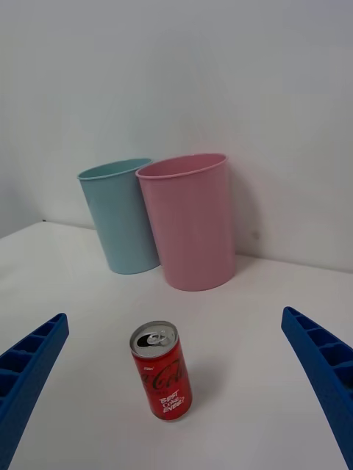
the can @ [160, 380] grasp width ... 5cm
the can @ [160, 380] camera distance ... 29cm
longest side of the can @ [160, 380] ... 11cm
